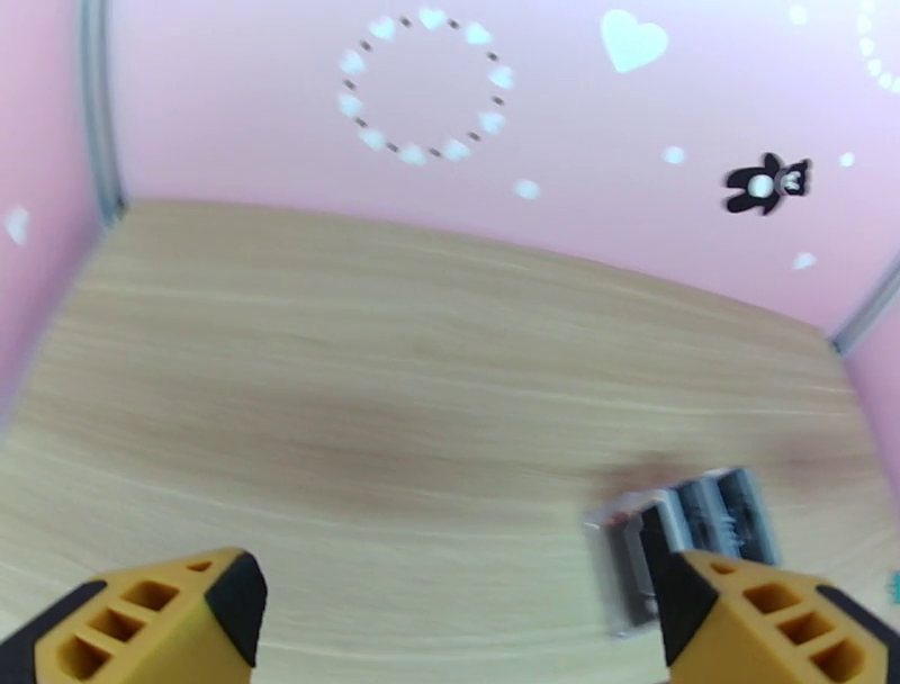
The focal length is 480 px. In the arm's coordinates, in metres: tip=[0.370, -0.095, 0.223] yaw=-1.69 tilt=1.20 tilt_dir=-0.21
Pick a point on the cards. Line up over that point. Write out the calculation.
Cards: at (703, 520)
Going straight down, the gripper lands at: (372, 647)
Offset right in the picture ≈ 0.220 m
Offset up in the picture ≈ 0.075 m
Picture right, in the arm's axes = (cos(yaw), sin(yaw)) = (cos(-1.69), sin(-1.69)) = (-0.119, -0.993)
Picture up, in the arm's axes = (-sin(yaw), cos(yaw)) = (0.993, -0.119)
Move = offset right × picture right + offset up × picture up = 0.220 × (-0.119, -0.993) + 0.075 × (0.993, -0.119) = (0.048, -0.227) m
Target = tip + move = (0.370, -0.095) + (0.048, -0.227) = (0.418, -0.322) m
Distance to move = √(0.048² + (-0.227)²) = 0.232 m
Lined up already (within 0.02 m)? 0.232 ≥ 0.02, so no
